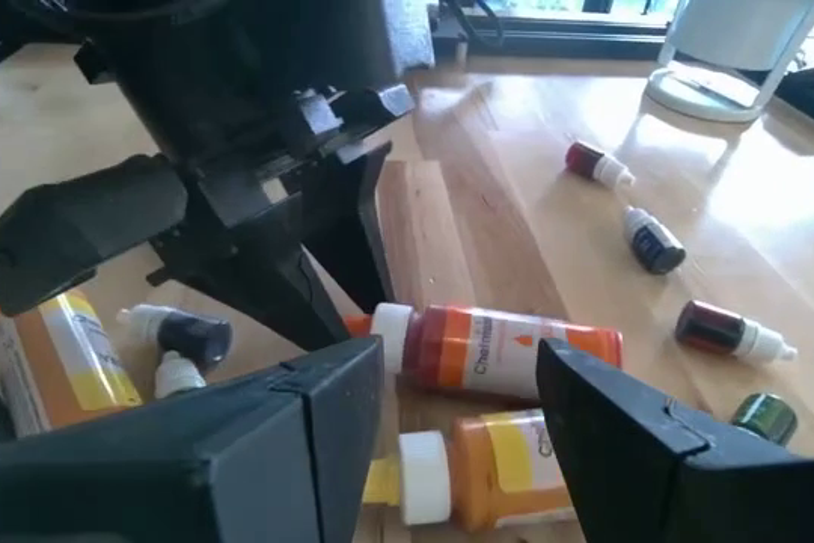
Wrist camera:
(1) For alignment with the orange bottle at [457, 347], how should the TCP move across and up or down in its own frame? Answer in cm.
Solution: Shift 0.3cm to the right and 3.4cm down.
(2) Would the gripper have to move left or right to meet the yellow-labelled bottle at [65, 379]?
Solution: Left!
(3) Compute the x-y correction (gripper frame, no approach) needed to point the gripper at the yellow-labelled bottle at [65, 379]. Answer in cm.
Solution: It's 12.5cm to the left and 3.1cm down.
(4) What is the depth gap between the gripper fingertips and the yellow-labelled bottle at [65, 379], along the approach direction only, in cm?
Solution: The yellow-labelled bottle at [65, 379]: 3.8cm.
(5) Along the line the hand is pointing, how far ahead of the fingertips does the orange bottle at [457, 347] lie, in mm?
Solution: Estimated 64mm.
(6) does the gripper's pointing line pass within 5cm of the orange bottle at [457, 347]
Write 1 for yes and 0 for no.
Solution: 1
